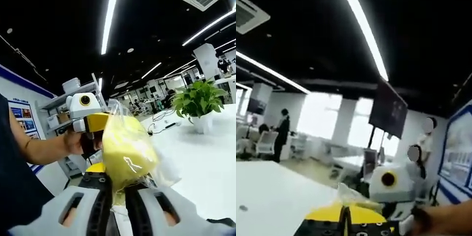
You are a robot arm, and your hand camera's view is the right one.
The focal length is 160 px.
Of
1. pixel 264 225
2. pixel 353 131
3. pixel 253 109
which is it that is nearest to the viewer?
pixel 264 225

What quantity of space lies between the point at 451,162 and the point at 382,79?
110.20 inches

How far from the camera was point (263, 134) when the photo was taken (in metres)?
2.603

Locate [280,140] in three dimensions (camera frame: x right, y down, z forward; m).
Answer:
(-1.681, 0.502, 3.257)

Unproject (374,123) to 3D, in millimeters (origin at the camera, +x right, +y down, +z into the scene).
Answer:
(139, 39, 1042)

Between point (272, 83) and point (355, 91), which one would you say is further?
point (272, 83)

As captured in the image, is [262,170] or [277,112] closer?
[262,170]

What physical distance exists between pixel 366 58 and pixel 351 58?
32.1 cm

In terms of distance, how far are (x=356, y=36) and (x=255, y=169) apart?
94.67 inches

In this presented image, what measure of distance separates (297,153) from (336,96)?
2.320m

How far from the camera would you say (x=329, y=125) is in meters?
5.108

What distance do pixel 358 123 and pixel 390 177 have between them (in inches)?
182.71

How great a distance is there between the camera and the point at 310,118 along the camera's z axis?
17.501 feet

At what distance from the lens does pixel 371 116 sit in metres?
1.003

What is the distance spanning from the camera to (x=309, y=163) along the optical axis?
4.160 m

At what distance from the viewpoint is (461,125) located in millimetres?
2725

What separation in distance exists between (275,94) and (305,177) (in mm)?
5999

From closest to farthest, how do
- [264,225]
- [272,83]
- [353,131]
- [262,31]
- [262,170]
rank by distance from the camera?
[264,225] < [262,170] < [262,31] < [353,131] < [272,83]

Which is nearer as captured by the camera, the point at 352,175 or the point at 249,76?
the point at 352,175

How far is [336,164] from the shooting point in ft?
8.351

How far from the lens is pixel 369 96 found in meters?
5.084

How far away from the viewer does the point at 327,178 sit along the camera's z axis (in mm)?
3269

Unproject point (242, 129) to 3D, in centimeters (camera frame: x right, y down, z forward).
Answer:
(-194.2, 16.3, 218.0)
